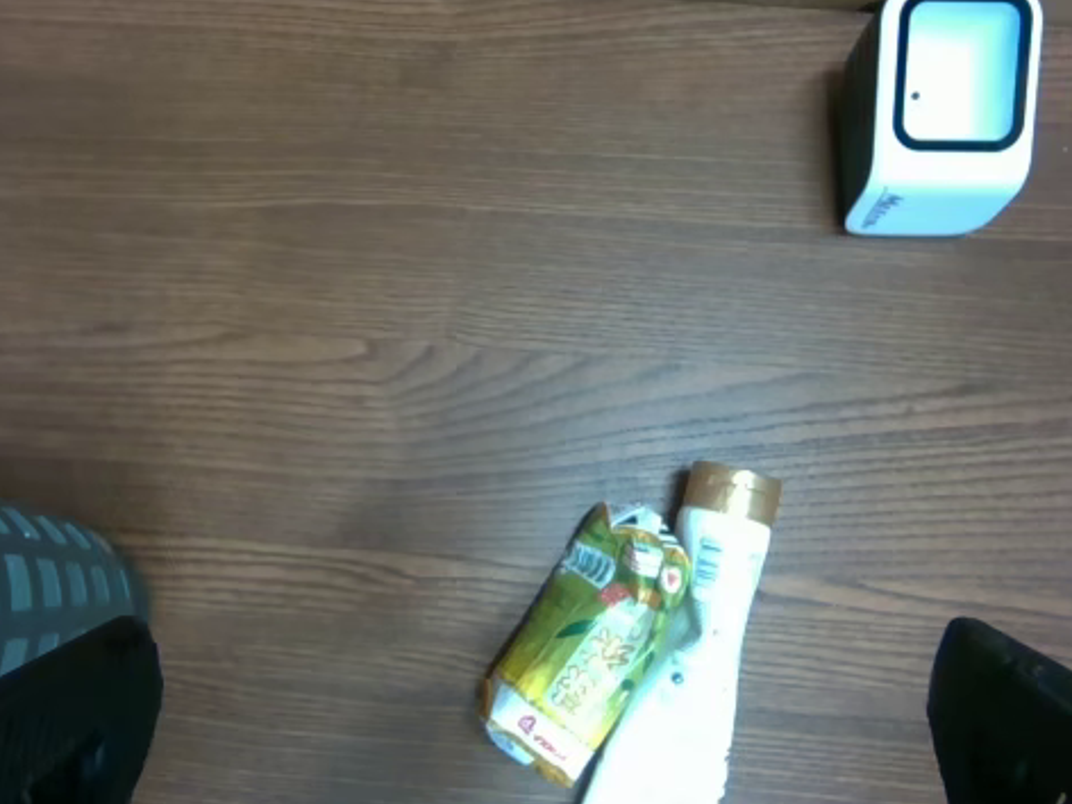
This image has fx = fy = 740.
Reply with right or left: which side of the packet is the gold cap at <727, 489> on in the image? right
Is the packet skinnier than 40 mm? No
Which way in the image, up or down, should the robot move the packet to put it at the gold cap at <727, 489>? up
